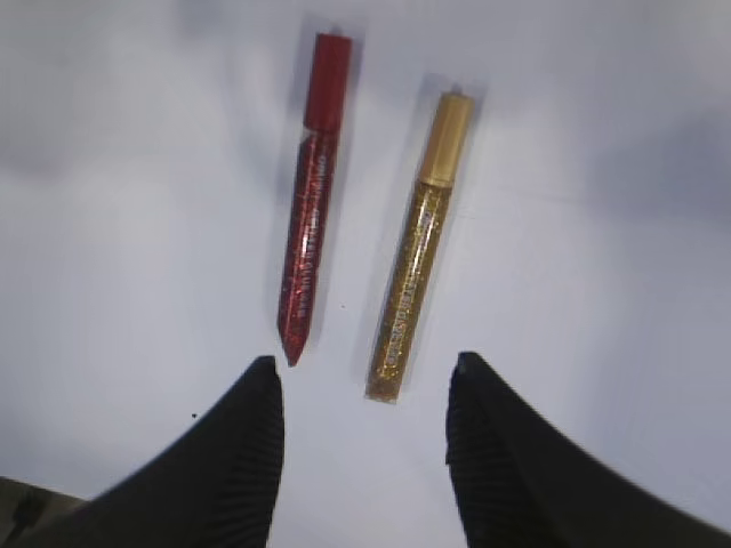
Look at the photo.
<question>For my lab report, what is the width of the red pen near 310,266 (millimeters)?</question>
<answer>13 millimeters</answer>
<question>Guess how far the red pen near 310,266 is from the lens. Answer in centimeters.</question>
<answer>22.0 centimeters</answer>
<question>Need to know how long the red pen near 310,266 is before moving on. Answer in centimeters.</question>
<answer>12.6 centimeters</answer>
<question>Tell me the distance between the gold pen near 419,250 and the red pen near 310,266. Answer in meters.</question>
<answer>0.044 meters</answer>
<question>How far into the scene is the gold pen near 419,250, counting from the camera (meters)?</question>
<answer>0.211 meters</answer>
